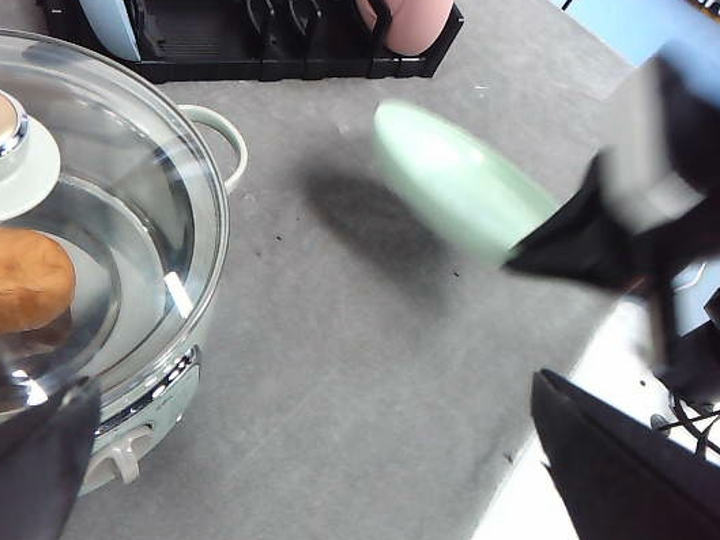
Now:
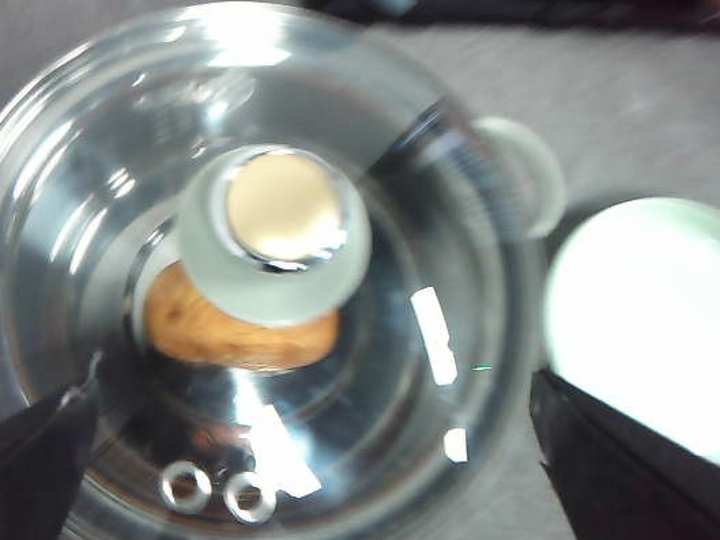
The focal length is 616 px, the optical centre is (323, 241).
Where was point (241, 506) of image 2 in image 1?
out of view
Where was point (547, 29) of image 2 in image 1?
[266, 80]
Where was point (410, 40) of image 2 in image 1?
hidden
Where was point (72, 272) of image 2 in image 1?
out of view
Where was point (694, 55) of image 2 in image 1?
[384, 92]
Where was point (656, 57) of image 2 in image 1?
[355, 96]
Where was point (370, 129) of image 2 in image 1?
[90, 124]
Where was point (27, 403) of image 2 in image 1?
out of view
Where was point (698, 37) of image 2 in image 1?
[385, 80]
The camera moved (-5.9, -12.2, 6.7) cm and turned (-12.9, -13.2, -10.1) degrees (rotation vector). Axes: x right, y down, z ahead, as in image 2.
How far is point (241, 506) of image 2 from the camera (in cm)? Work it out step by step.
In image 1: out of view, so can't triangulate
Depth by eye ≈ 21.3 cm
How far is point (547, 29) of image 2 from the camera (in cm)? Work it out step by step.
In image 1: (266, 80)
Lens distortion: small
Without the rotation = (266, 80) rotated by (12.9, 13.2, 10.1) degrees = (455, -78)
Shift in y = -78 - 29 = -107 px
Pixels from centre = -78 - 241 = -319 px
Depth = (focal length * move down - pixels from centre * move ahead) / shift = (616 * (-12.2) - (-319) * 6.7) / (-107) = (-7515.2 - (-2137.3)) / (-107) = -5377.9 / (-107) = 50.3 cm
